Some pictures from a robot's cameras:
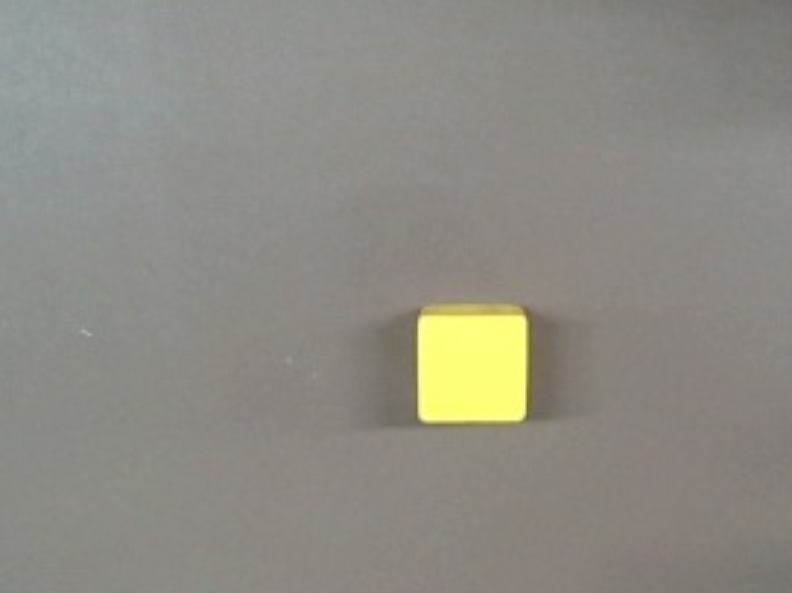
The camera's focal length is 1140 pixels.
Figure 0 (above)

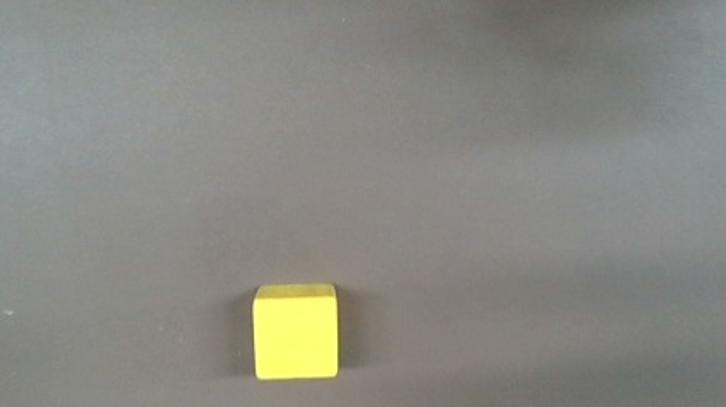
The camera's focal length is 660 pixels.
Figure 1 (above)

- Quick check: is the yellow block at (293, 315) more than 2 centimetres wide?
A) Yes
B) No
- A) Yes
